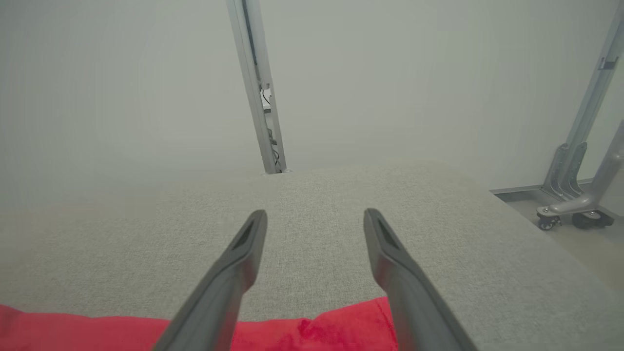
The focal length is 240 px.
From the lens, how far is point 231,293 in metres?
0.07

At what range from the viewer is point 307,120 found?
0.71 meters

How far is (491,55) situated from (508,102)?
6.18 inches

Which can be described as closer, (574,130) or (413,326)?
(413,326)

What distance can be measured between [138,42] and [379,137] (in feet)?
2.27

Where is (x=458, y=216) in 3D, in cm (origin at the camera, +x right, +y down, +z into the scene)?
(18.5, 2.7, 30.1)

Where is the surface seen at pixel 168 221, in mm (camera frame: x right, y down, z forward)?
(-199, 38, 335)

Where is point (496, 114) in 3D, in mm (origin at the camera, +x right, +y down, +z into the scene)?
(567, -245, 723)

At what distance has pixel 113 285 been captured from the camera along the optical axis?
241 mm

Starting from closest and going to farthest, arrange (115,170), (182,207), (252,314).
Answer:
(252,314)
(182,207)
(115,170)

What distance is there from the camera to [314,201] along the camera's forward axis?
34.9 cm

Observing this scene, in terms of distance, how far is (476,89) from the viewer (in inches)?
26.92

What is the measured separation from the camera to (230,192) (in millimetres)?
401

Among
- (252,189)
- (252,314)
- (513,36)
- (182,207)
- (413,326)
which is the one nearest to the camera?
(413,326)

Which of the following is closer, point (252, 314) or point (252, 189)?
point (252, 314)

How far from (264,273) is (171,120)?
0.63 metres

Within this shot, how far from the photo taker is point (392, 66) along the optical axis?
646 mm

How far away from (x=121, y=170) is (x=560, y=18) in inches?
52.26

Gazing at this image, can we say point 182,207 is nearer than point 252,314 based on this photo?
No

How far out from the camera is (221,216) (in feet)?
1.09

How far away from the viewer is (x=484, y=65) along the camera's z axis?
0.65 metres

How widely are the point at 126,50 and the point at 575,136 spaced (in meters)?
1.36

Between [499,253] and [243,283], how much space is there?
27.9 cm
